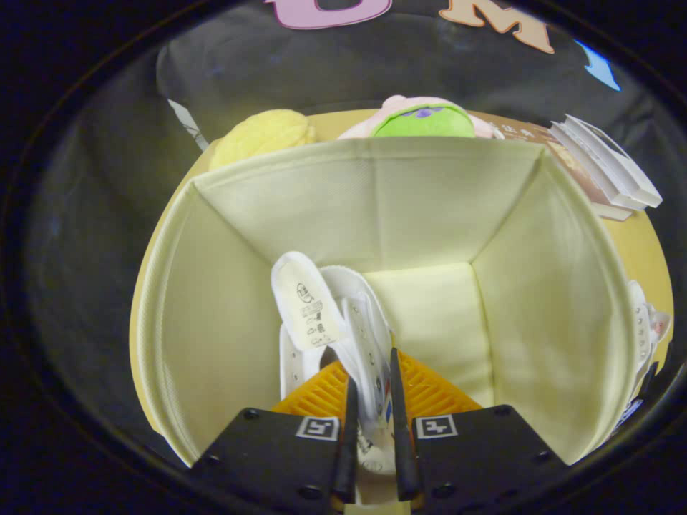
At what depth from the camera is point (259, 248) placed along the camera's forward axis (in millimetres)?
185

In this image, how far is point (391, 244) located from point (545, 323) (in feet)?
0.455

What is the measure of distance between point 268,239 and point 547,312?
205 millimetres

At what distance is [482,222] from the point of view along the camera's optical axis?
15.6cm

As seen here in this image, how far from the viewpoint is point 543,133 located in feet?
0.958

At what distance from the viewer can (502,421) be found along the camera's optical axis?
0.147 feet

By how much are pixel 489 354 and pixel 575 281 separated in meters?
0.151

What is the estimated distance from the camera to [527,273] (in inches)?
5.03

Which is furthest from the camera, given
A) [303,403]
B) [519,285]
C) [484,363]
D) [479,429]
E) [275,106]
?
[275,106]

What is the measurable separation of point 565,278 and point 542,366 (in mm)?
73

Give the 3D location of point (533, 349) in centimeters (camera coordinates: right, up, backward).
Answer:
(13.1, -7.4, -11.2)

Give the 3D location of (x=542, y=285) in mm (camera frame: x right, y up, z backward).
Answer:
(126, -20, -110)

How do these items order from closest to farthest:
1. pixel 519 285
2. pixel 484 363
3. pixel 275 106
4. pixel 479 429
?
pixel 479 429 → pixel 519 285 → pixel 484 363 → pixel 275 106

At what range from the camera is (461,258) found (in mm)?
220

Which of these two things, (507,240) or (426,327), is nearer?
(507,240)

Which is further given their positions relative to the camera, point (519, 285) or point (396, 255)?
point (396, 255)

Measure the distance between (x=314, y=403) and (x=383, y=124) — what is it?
0.293m

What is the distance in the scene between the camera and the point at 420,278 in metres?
0.234

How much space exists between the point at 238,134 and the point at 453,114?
0.269m

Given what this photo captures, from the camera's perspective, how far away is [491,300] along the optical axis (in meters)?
0.188

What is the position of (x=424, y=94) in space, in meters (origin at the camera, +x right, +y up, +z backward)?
(0.191, 0.514, -0.459)

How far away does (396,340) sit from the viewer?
0.706 feet

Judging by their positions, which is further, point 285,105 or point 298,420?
point 285,105
